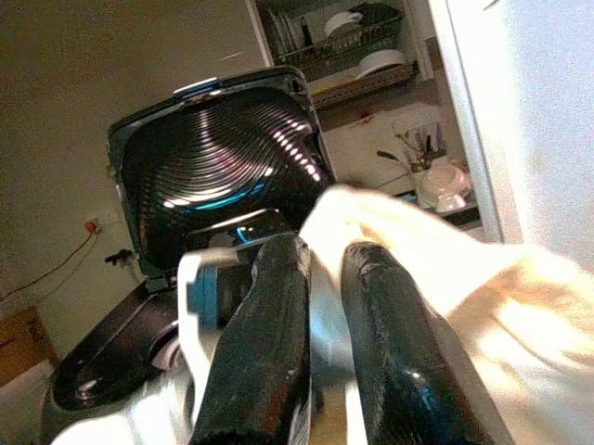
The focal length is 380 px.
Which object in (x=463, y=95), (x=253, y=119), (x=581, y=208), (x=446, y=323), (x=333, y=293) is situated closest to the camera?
(x=446, y=323)

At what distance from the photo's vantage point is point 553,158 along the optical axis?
0.927ft

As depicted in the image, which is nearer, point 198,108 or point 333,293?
point 333,293

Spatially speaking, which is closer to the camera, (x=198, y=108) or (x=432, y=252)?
(x=432, y=252)

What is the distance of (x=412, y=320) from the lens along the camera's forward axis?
0.215 ft

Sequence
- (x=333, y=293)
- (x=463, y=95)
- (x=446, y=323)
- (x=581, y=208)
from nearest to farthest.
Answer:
(x=446, y=323) → (x=333, y=293) → (x=581, y=208) → (x=463, y=95)

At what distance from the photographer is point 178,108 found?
95.9cm

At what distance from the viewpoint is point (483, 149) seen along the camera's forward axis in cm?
36.1

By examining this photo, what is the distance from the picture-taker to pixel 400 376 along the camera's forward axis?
0.192 ft

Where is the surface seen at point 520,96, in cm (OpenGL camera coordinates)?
(18.4, 10.0, -30.6)

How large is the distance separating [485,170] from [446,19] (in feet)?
0.508

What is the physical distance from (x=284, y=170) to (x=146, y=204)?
37.9 cm

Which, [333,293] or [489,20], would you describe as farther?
[489,20]

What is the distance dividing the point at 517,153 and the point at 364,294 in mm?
315

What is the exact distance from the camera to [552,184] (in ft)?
0.944

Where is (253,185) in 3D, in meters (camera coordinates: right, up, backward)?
(-0.111, 0.083, -0.958)

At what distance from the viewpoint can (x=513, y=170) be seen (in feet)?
1.093

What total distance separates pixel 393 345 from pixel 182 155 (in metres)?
0.980

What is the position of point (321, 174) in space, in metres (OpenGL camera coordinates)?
(0.061, 0.108, -0.931)

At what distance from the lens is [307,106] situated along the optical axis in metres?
0.937

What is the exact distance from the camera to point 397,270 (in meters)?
0.078

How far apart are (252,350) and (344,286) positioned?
0.035m

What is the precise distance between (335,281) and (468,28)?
0.353m
